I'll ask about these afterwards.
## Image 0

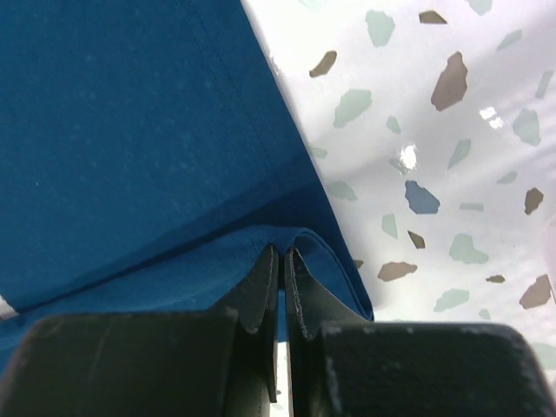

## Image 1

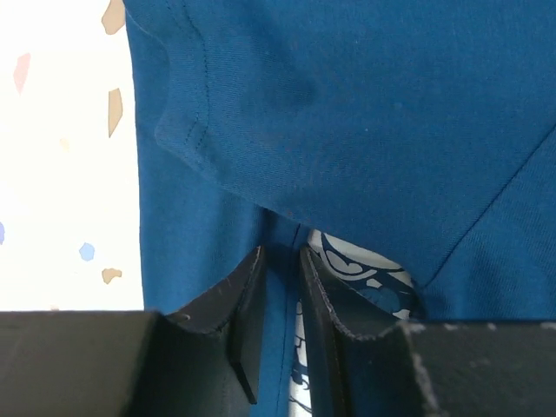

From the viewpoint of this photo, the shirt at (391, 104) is twelve centimetres away.
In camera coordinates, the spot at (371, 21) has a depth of twelve centimetres.
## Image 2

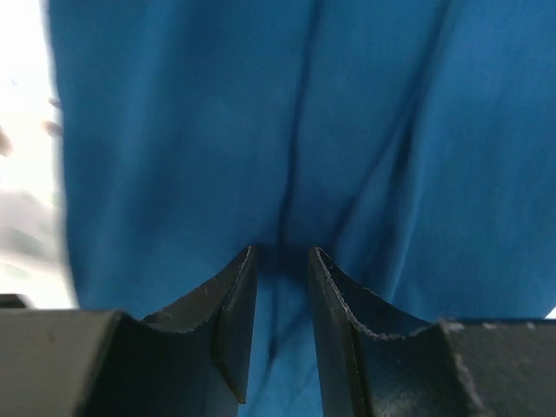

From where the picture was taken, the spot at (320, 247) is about fifteen centimetres away.
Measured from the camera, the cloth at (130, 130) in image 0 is eighteen centimetres away.
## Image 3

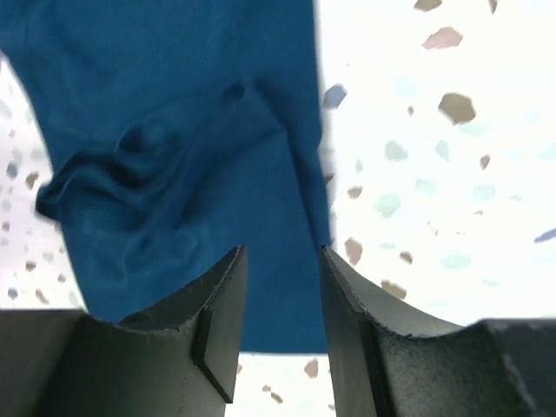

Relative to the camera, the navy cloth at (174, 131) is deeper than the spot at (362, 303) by fifteen centimetres.
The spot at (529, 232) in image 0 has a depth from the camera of sixteen centimetres.
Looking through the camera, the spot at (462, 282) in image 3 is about twenty-three centimetres away.
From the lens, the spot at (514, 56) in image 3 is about eighteen centimetres away.
